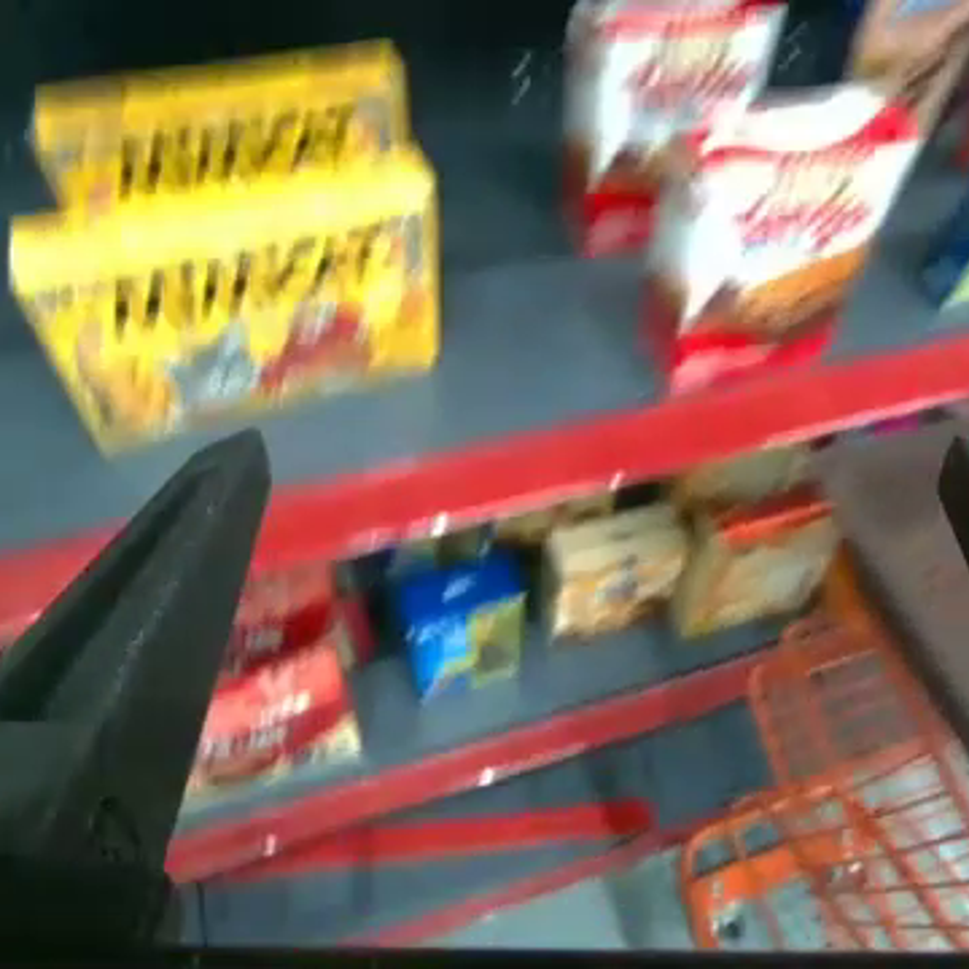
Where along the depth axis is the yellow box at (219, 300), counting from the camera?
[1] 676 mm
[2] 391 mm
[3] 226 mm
2
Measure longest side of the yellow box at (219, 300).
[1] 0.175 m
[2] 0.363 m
1
